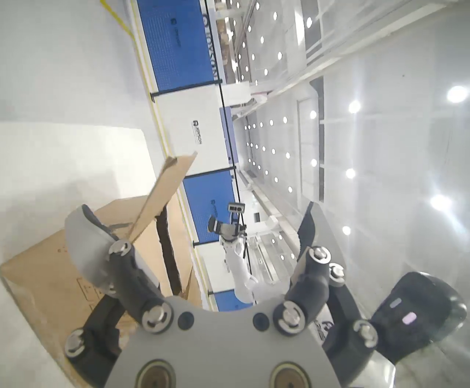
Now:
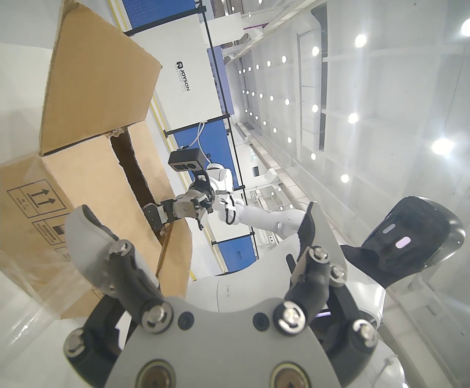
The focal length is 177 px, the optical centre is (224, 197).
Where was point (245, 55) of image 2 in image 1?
[250, 114]
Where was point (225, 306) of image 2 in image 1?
hidden
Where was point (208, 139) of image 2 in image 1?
[215, 184]
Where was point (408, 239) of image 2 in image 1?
[414, 315]
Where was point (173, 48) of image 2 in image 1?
[191, 109]
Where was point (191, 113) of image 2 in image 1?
[200, 162]
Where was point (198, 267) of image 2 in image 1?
hidden
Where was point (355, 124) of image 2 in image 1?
[353, 179]
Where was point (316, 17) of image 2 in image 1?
[314, 87]
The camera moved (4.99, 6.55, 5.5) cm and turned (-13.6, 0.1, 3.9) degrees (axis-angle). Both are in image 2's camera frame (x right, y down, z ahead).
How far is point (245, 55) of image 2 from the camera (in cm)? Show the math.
Same point in image 1: (250, 114)
Lens distortion: too large to triangulate
Depth: about 756.7 cm
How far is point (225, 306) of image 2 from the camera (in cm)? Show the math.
Same point in image 1: hidden, so can't triangulate
Depth: about 53.1 cm
